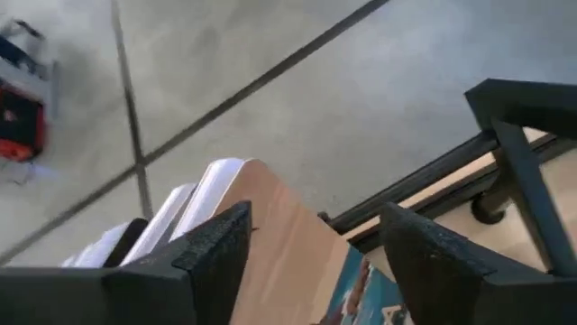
What's the length of the vector from the spot at pixel <22, 223> to the spot at pixel <27, 220>? Answer in centimetres. Number only. Answer: 5
Which of the two, the spot at pixel <259, 29> or the spot at pixel <27, 220>, is further from the camera? Answer: spot at pixel <27, 220>
Tell me the distance from the viewpoint to the spot at pixel <158, 308>. Answer in centimetres. Number only. Answer: 5
Distance of the spot at pixel <76, 238> from the lens? Answer in centimetres. Number only. Answer: 166
Depth of the spot at pixel <78, 244> from the viewer? Answer in centimetres. Number only. Answer: 163
From the camera, how far is the spot at pixel <77, 207>? Answer in centimetres. Number only. Answer: 175
